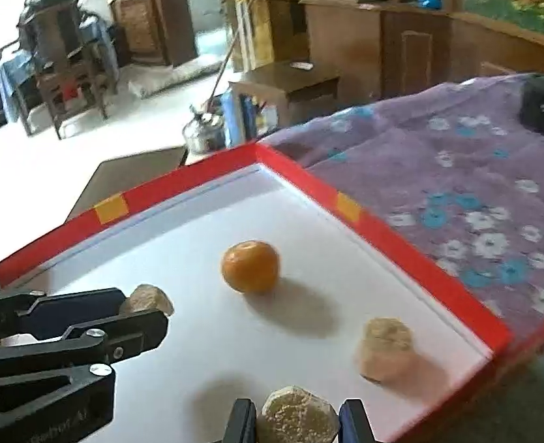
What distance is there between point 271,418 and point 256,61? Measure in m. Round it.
About 2.21 m
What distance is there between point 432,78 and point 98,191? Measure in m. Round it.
About 1.21 m
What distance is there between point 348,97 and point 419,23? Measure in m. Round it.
About 0.40 m
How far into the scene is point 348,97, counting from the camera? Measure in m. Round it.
About 1.49 m
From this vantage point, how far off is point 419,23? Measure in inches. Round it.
About 50 in
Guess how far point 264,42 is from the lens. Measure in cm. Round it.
About 205 cm
